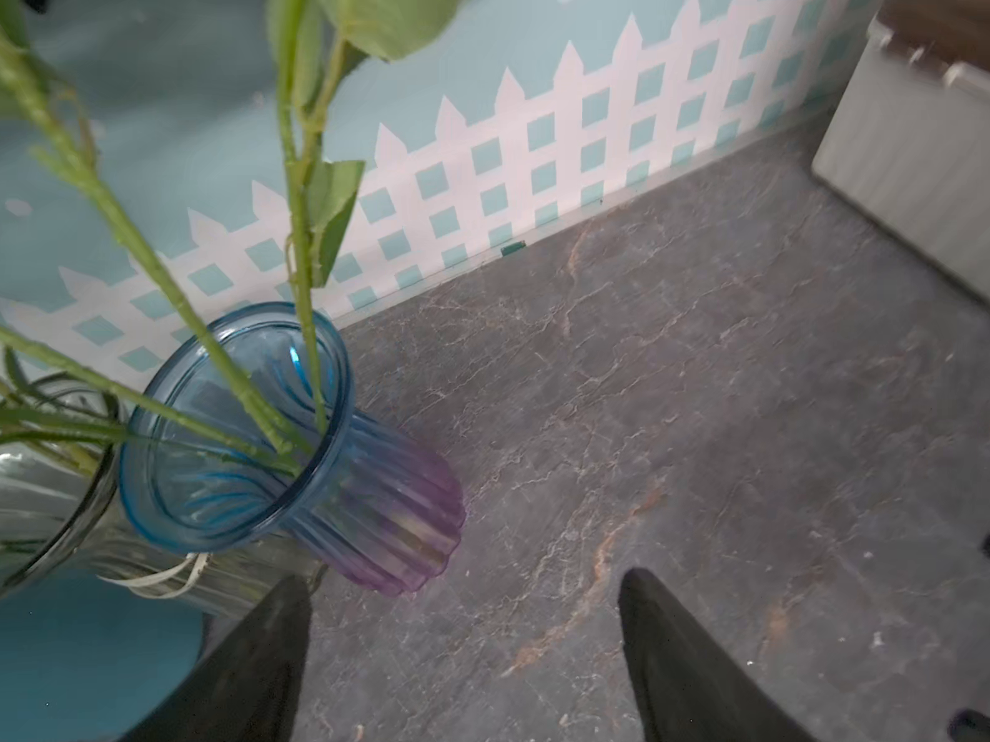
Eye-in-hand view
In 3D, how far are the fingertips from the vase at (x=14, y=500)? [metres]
I estimate 0.240 m.
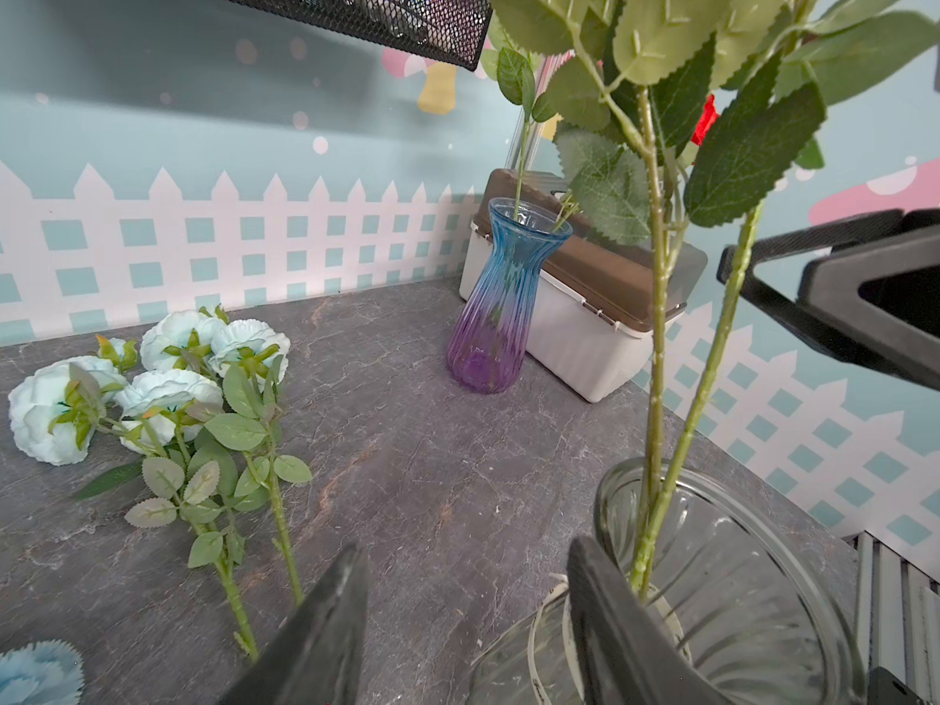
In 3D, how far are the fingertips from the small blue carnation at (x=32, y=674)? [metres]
I estimate 0.279 m.
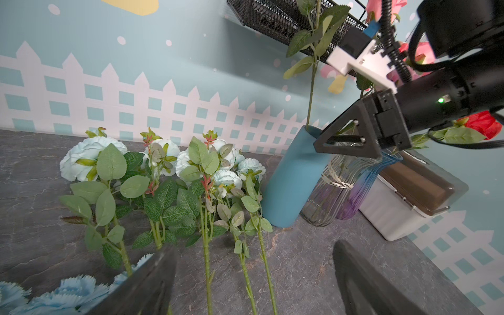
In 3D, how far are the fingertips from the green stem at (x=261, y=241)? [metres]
I estimate 0.257 m.
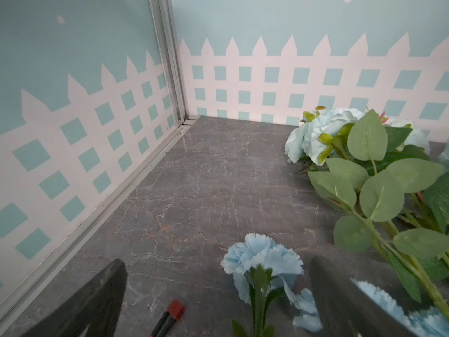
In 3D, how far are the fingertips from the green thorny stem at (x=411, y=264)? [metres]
I estimate 0.162 m.
